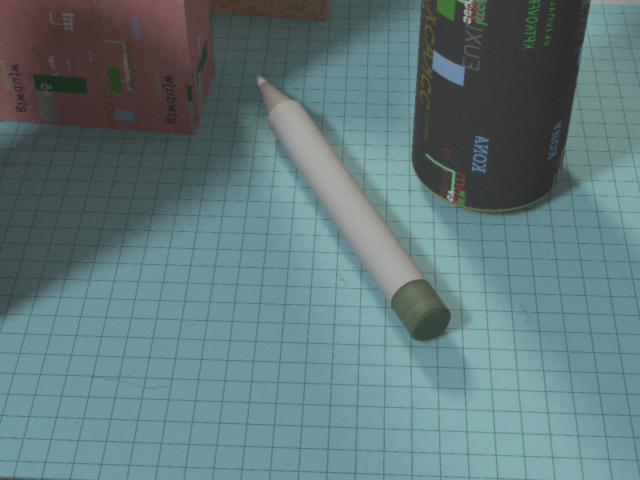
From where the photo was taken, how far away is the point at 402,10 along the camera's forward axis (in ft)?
1.735

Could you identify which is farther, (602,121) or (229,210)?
(602,121)

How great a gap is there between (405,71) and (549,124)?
9.7cm

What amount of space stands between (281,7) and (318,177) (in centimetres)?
11.3

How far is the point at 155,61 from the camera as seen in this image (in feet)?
1.472

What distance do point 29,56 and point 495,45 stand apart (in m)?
0.170

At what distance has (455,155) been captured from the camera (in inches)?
16.65

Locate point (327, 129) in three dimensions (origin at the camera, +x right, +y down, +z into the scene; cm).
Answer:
(0.3, -4.1, 47.3)

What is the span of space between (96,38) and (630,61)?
208mm

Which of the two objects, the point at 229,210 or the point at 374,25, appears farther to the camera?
the point at 374,25

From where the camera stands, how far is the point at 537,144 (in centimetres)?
41.8

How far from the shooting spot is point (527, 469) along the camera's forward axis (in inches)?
14.33

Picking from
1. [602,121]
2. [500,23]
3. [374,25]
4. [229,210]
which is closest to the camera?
[500,23]

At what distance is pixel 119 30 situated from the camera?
44.1cm

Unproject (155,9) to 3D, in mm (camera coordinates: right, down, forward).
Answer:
(-56, -78, 433)

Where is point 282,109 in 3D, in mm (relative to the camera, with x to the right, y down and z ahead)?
(-13, -47, 460)

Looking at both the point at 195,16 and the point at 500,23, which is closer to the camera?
the point at 500,23

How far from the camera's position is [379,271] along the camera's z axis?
1.329 feet

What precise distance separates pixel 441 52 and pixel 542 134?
0.146 feet

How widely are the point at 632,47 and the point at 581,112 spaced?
0.049 metres

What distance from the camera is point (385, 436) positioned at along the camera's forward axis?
1.222ft

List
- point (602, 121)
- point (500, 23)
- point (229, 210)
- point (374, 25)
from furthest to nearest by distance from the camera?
point (374, 25) > point (602, 121) > point (229, 210) > point (500, 23)

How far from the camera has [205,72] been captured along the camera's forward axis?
47.9cm
